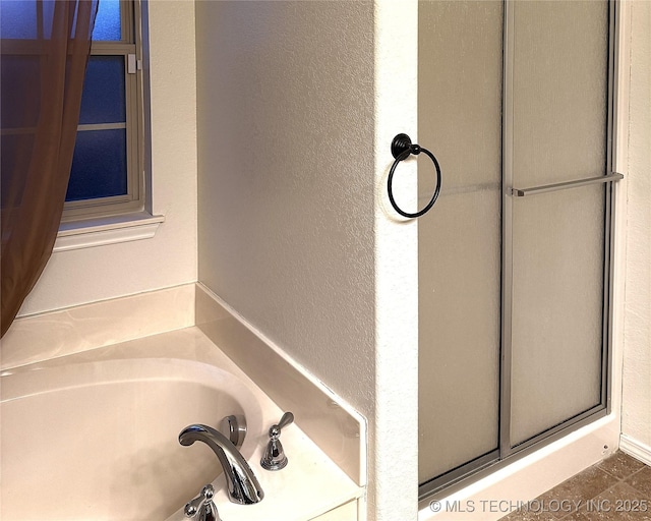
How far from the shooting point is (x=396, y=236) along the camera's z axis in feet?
4.96

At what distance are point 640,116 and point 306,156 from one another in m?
1.20

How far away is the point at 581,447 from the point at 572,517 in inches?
11.0

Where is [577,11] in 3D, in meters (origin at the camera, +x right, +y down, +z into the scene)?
(0.73, -0.72, 2.18)

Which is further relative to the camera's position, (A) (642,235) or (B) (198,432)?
(A) (642,235)

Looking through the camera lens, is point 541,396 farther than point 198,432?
Yes

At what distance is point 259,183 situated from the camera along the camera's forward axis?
75.7 inches

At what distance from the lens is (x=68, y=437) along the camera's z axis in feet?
6.72

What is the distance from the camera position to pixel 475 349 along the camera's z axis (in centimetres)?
210

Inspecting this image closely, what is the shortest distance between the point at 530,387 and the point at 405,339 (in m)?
0.89

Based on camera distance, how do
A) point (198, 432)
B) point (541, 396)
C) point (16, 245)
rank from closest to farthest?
point (198, 432), point (16, 245), point (541, 396)

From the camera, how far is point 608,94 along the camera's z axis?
233cm

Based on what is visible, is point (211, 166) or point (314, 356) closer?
point (314, 356)

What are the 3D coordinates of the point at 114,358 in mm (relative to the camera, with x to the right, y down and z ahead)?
(-616, 287, 2189)

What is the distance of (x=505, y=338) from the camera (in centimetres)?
216

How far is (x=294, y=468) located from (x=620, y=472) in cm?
129

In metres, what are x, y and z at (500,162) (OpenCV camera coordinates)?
(0.48, -0.27, 2.05)

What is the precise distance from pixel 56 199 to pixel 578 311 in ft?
5.29

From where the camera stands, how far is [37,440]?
6.62ft

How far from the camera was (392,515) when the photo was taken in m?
1.64

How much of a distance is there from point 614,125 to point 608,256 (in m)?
0.42

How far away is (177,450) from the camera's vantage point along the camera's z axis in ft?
6.87

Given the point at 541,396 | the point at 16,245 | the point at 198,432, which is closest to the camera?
the point at 198,432
